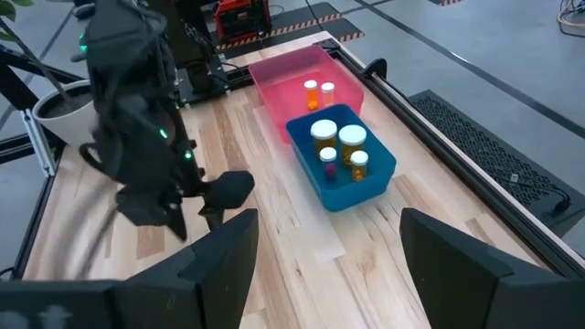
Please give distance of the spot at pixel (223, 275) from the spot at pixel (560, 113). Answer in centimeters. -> About 229.2 cm, straight-line.
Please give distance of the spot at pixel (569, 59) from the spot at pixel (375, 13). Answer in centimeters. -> About 172.6 cm, straight-line.
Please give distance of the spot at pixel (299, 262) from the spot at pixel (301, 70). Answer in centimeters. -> About 55.6 cm, straight-line.
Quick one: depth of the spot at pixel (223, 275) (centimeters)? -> It's about 7.5 cm away.
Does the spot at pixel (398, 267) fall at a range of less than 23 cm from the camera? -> no
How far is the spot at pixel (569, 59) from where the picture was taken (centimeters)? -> Estimated at 206.0 cm.
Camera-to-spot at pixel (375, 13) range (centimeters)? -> Approximately 308.3 cm.
